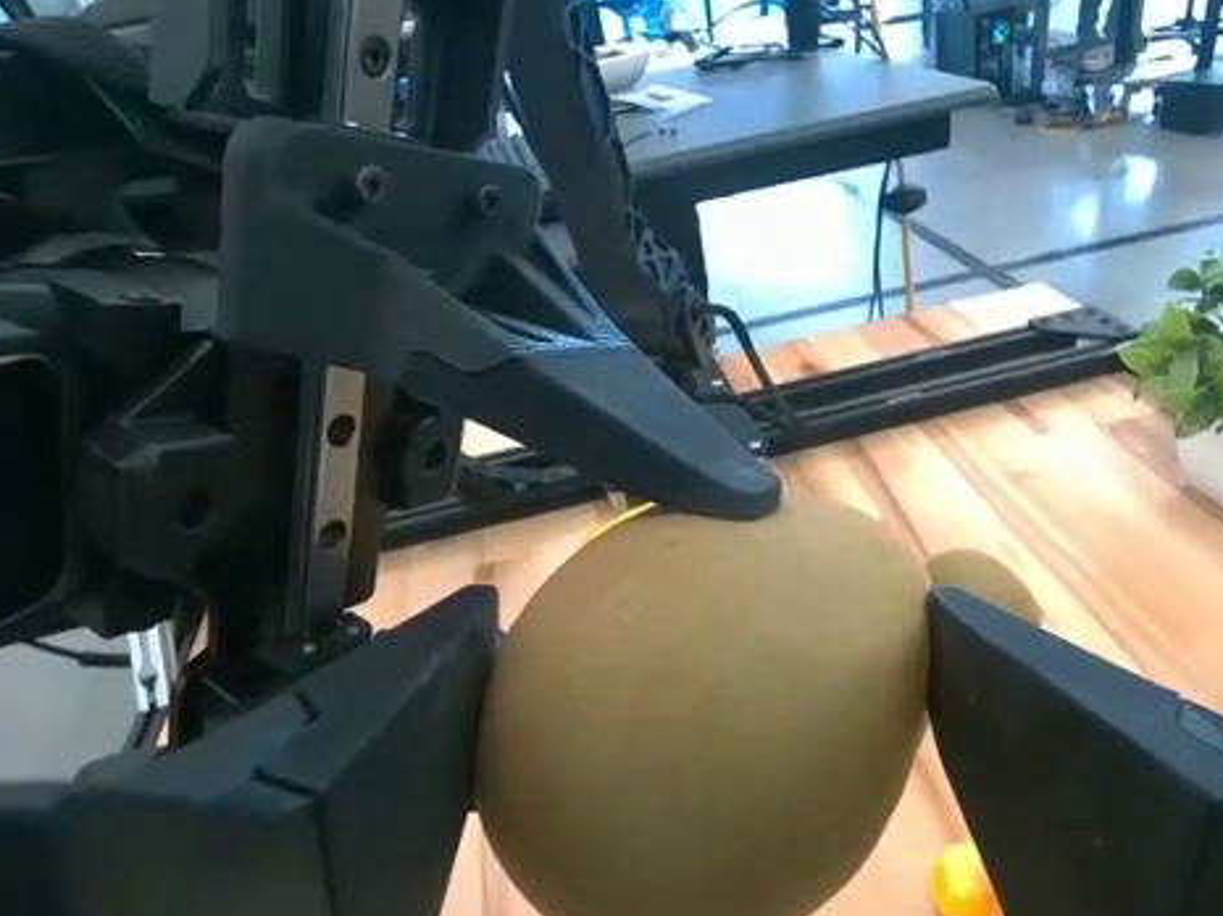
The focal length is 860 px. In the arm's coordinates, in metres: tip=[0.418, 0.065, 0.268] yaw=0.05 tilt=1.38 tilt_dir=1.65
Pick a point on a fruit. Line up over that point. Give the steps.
Fruit: at (703, 712)
Going straight down, the gripper lands at: (725, 619)
Offset right in the picture ~ -0.003 m
Offset up in the picture ~ -0.022 m
Picture right, in the arm's axes = (cos(yaw), sin(yaw)) = (cos(0.05), sin(0.05)) = (0.999, 0.050)
Picture up, in the arm's axes = (-sin(yaw), cos(yaw)) = (-0.050, 0.999)
Move = offset right * picture right + offset up * picture up = -0.003 * (0.999, 0.050) + (-0.022) * (-0.050, 0.999) = (-0.002, -0.022) m
Goal = tip + move = (0.418, 0.065) + (-0.002, -0.022) = (0.416, 0.043) m
Length of the move = sqrt((-0.002)**2 + (-0.022)**2) = 0.022 m
Already lined up (within 0.02 m)? 0.022 >= 0.02, so no
